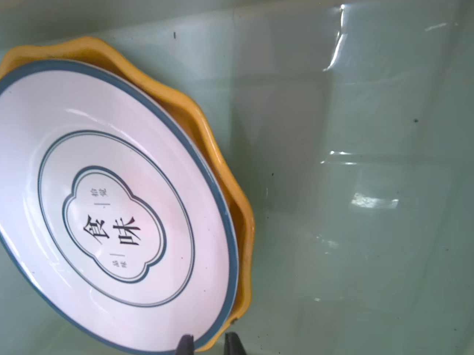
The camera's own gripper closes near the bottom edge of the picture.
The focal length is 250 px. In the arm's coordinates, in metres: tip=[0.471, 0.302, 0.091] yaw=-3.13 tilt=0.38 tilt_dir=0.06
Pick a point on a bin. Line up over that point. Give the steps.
Bin: at (385, 187)
Going straight down, the gripper lands at: (234, 275)
Gap right in the image ≈ 0.061 m
Gap up in the image ≈ 0.042 m
Image right, in the arm's axes = (cos(yaw), sin(yaw)) = (cos(-3.13), sin(-3.13)) = (-1.000, -0.012)
Image up, in the arm's axes = (-sin(yaw), cos(yaw)) = (0.012, -1.000)
Move = gap right * image right + gap up * image up = 0.061 * (-1.000, -0.012) + 0.042 * (0.012, -1.000) = (-0.060, -0.043) m
Target = tip + move = (0.471, 0.302) + (-0.060, -0.043) = (0.411, 0.259) m
Length of the move = sqrt((-0.060)^2 + (-0.043)^2) = 0.074 m
Already lined up (within 0.02 m)? 0.074 >= 0.02, so no
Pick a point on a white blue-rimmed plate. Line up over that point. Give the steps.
White blue-rimmed plate: at (104, 210)
Going straight down, the gripper lands at: (234, 275)
Gap right in the image ≈ -0.088 m
Gap up in the image ≈ 0.014 m
Image right, in the arm's axes = (cos(yaw), sin(yaw)) = (cos(-3.13), sin(-3.13)) = (-1.000, -0.012)
Image up, in the arm's axes = (-sin(yaw), cos(yaw)) = (0.012, -1.000)
Move = gap right * image right + gap up * image up = -0.088 * (-1.000, -0.012) + 0.014 * (0.012, -1.000) = (0.088, -0.013) m
Target = tip + move = (0.471, 0.302) + (0.088, -0.013) = (0.559, 0.289) m
Length of the move = sqrt(0.088^2 + (-0.013)^2) = 0.089 m
Already lined up (within 0.02 m)? 0.089 >= 0.02, so no
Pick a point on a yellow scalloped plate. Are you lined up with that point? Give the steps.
Yellow scalloped plate: at (241, 226)
Going straight down, the gripper lands at: (234, 275)
Gap right in the image ≈ 0.000 m
Gap up in the image ≈ 0.024 m
Image right, in the arm's axes = (cos(yaw), sin(yaw)) = (cos(-3.13), sin(-3.13)) = (-1.000, -0.012)
Image up, in the arm's axes = (-sin(yaw), cos(yaw)) = (0.012, -1.000)
Move = gap right * image right + gap up * image up = 0.000 * (-1.000, -0.012) + 0.024 * (0.012, -1.000) = (0.000, -0.024) m
Target = tip + move = (0.471, 0.302) + (0.000, -0.024) = (0.471, 0.278) m
Length of the move = sqrt(0.000^2 + (-0.024)^2) = 0.024 m
Lined up (within 0.02 m)? 0.024 >= 0.02, so no
